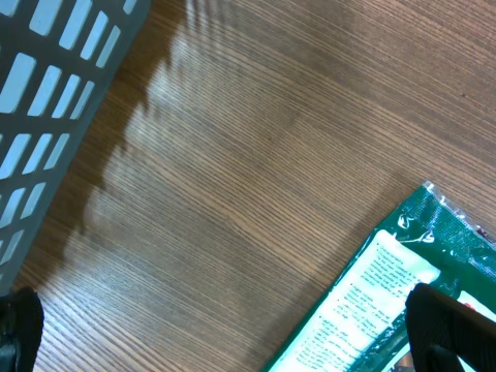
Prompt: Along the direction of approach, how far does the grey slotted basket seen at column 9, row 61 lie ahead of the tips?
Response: 7.7 centimetres.

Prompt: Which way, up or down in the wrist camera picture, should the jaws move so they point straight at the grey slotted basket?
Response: Up.

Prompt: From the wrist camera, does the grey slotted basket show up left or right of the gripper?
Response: Left.

